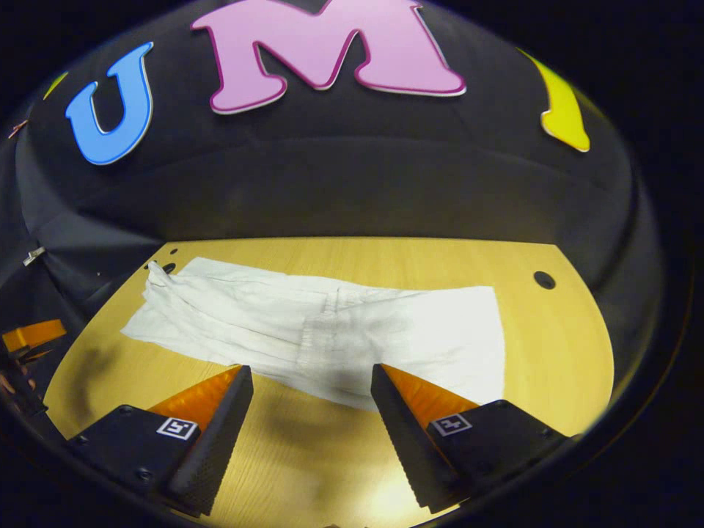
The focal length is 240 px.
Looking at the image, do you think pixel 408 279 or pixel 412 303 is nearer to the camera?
pixel 412 303

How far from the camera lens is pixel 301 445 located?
0.17 m

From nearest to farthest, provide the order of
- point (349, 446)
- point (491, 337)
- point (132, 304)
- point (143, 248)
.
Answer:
1. point (349, 446)
2. point (491, 337)
3. point (132, 304)
4. point (143, 248)

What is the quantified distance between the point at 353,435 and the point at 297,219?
1.350 feet

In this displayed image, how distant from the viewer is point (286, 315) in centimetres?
29.3

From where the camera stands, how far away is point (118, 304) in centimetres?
32.9

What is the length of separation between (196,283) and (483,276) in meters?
0.49

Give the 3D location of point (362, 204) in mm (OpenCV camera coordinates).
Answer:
(22, -121, 409)

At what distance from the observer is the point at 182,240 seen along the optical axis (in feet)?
1.60

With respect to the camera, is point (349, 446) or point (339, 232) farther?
point (339, 232)

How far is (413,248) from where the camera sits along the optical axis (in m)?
0.42

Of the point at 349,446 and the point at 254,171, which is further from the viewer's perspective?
the point at 254,171

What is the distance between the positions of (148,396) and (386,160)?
0.54m

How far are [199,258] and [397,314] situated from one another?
0.42 meters

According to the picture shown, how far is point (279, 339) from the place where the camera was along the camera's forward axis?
270mm

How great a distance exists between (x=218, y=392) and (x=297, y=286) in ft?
0.82

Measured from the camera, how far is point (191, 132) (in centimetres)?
27.3

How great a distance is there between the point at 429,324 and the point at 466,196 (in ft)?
0.91

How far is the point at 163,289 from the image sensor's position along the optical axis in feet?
1.11

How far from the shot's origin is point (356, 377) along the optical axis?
0.728ft

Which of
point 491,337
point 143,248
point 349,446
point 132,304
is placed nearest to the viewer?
point 349,446

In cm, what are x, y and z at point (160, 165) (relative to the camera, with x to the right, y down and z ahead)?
(-36.7, -23.4, 31.0)

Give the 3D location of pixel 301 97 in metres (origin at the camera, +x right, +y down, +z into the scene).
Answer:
(-0.058, -0.280, 0.257)
